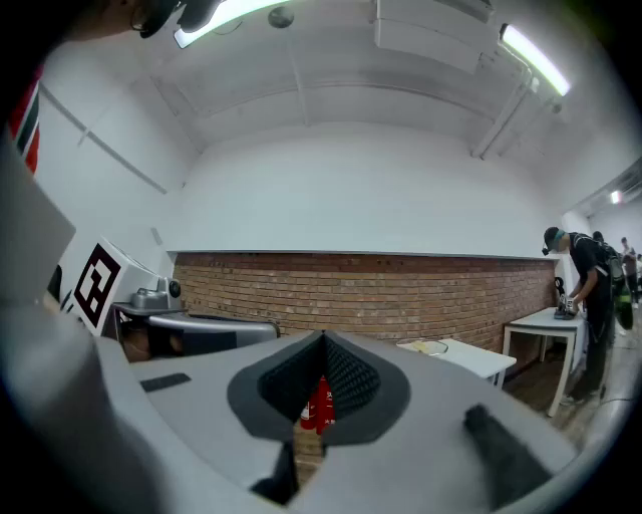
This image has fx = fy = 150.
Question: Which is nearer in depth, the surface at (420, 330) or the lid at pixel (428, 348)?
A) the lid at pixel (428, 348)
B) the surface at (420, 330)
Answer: A

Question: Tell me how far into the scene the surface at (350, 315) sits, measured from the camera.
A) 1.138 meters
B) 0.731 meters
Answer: A

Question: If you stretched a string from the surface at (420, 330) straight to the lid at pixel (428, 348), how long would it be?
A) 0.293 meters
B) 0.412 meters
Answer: B

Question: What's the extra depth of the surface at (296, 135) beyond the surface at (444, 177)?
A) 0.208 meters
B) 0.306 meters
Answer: B

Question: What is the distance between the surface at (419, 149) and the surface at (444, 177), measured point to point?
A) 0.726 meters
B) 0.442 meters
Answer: B

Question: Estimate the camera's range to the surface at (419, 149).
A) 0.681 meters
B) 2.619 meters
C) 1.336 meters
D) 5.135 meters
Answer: C

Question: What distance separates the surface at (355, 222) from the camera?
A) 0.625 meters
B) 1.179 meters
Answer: B

